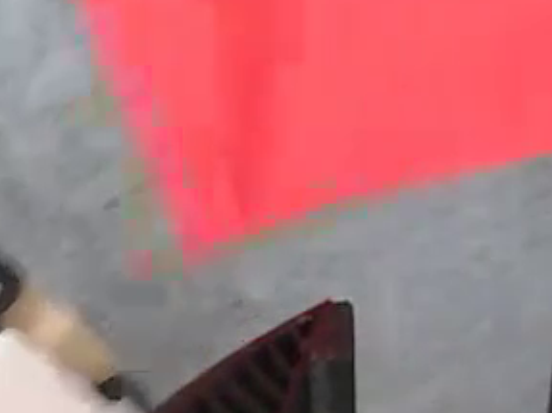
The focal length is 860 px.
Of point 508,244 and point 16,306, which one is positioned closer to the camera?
point 508,244

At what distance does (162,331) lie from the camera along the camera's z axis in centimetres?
24.6

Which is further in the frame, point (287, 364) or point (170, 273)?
point (170, 273)

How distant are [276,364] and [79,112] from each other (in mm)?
118

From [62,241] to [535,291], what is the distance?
0.12m

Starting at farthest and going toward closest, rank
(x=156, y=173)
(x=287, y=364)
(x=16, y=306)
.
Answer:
1. (x=16, y=306)
2. (x=156, y=173)
3. (x=287, y=364)

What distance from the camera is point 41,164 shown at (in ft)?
0.75

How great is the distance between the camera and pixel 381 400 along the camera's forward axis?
0.807 feet

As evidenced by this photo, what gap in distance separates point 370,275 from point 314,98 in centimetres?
5.1

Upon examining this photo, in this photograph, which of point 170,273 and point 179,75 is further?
point 170,273

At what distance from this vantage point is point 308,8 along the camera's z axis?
0.20 metres

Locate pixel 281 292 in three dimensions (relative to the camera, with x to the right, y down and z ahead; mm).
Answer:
(2, 23, 234)

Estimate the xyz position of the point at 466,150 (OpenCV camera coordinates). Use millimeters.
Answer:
(45, -13, 204)

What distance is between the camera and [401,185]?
0.21 m

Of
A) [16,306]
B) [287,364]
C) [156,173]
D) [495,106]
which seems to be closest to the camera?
[287,364]

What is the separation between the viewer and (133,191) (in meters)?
0.23

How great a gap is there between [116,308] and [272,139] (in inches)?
2.70

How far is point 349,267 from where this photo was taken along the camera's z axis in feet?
0.74

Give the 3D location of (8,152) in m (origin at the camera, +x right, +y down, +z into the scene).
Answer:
(-0.065, -0.013, 0.228)

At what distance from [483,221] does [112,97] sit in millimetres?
95

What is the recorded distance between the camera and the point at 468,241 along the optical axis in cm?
21.6

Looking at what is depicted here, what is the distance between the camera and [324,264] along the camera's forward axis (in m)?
0.23
